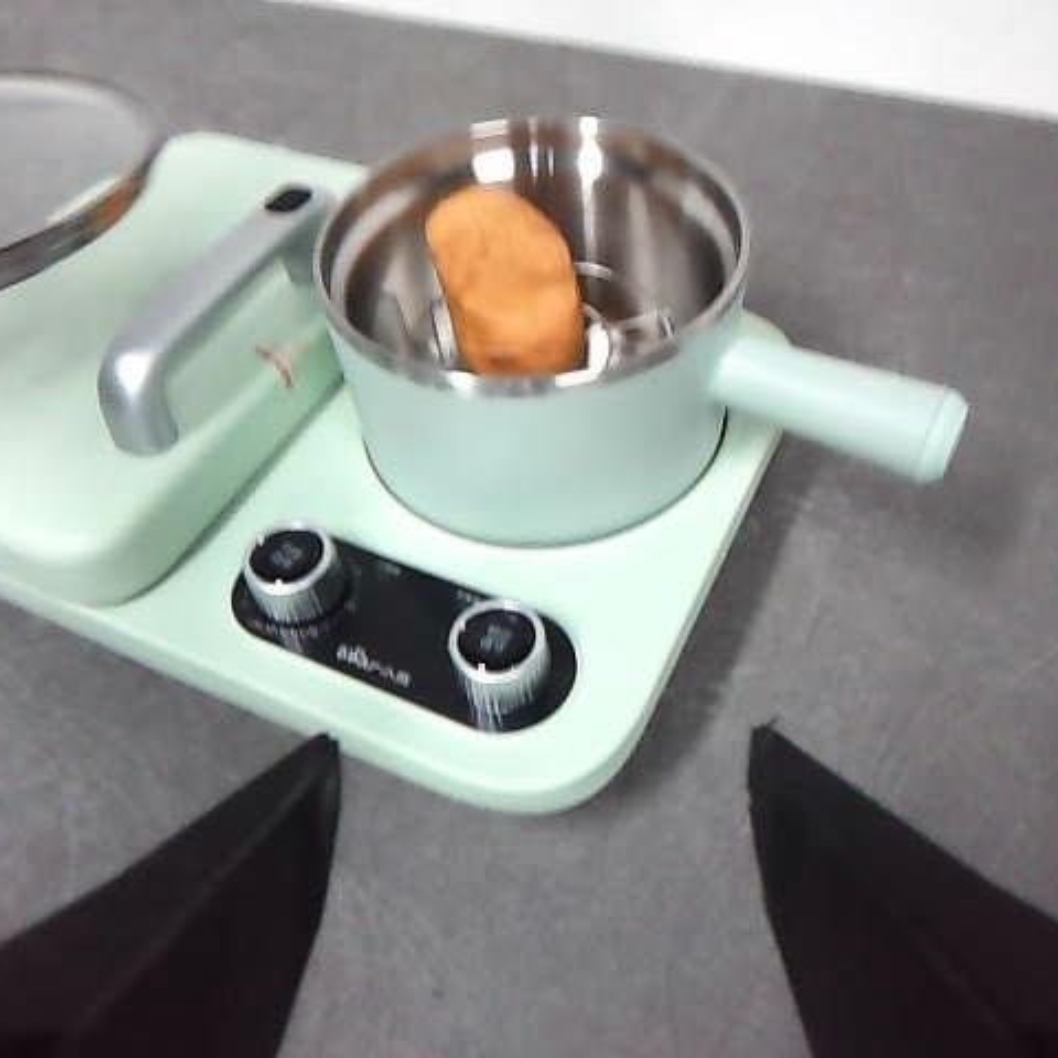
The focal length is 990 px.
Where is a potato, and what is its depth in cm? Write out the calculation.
Pixel: (505, 276)
Edge pixels: (446, 300), (572, 261)
Apparent size = √((572 − 446)² + (300 − 261)²) = 132 px
Physical size ≈ 4.8 cm
Depth = focal length × physical size ÷ apparent size = 990 × 4.8 ÷ 132 = 36.0 cm
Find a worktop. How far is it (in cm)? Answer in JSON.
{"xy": [1050, 662], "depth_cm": 39.4}
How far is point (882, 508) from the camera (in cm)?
44.8
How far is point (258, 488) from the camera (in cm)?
40.4
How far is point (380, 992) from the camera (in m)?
0.334
